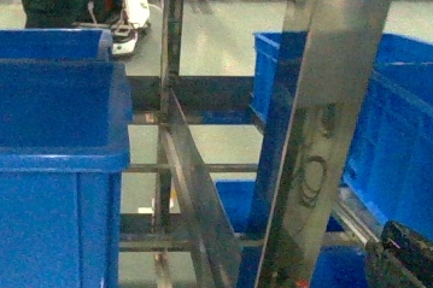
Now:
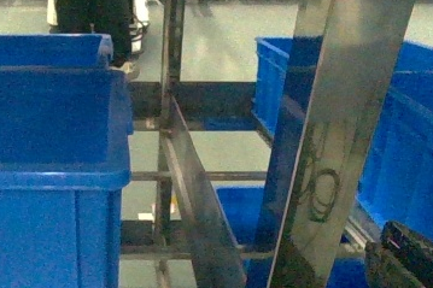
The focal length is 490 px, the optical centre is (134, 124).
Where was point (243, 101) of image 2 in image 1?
[241, 95]
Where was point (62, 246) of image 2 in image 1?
[63, 228]
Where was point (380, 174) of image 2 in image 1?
[373, 163]
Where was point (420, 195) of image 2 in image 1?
[411, 183]
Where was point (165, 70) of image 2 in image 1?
[165, 65]
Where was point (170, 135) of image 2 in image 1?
[169, 128]
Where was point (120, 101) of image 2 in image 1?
[120, 92]
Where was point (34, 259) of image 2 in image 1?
[36, 241]
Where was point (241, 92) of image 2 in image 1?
[240, 86]
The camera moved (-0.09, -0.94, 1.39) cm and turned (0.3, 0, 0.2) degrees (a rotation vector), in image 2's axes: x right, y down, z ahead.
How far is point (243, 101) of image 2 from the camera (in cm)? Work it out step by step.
Same point in image 1: (241, 95)
Lens distortion: small
Without the rotation = (241, 95) rotated by (-0.3, 0, -0.2) degrees = (241, 97)
Shift in y = 97 - 101 = -4 px, too small to triangulate
Depth ≈ 107.9 cm
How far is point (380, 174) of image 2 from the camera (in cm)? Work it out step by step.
Same point in image 1: (373, 163)
Lens distortion: small
Without the rotation = (373, 163) rotated by (-0.3, 0, -0.2) degrees = (373, 165)
Shift in y = 165 - 174 = -9 px, too small to triangulate
Depth ≈ 57.6 cm
